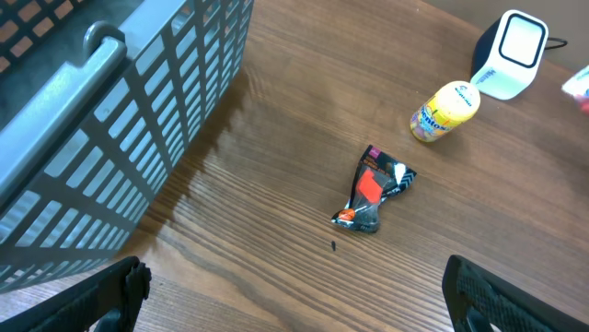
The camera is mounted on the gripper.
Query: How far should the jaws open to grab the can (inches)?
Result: Something like 2 inches.
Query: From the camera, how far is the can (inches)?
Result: Maybe 16 inches.
